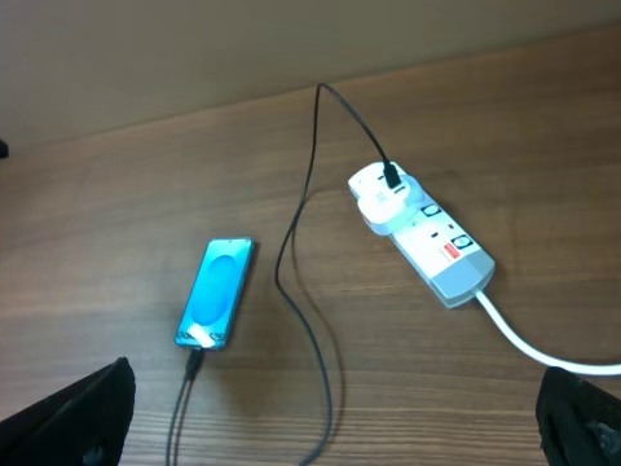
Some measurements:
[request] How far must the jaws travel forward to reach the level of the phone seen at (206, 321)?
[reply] 0.332 m.
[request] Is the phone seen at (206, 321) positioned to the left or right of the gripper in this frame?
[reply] Left.
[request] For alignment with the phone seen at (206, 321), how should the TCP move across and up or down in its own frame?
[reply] Left by 0.155 m, down by 0.230 m.
